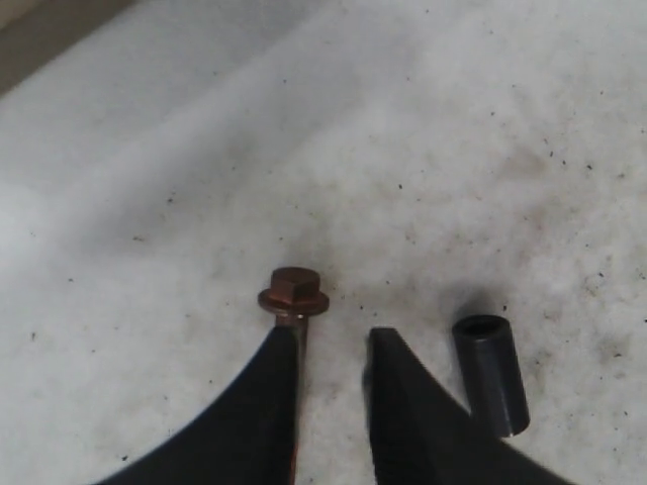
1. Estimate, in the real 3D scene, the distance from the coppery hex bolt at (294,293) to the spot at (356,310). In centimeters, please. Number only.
2.9
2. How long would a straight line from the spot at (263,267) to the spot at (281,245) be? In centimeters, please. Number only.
0.9
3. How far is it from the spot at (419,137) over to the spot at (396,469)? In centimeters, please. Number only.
9.9
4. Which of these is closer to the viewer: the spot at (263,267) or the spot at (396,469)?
spot at (396,469)
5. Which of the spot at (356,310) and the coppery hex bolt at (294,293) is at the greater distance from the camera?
spot at (356,310)
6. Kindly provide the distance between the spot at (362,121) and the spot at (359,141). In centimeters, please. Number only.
0.6
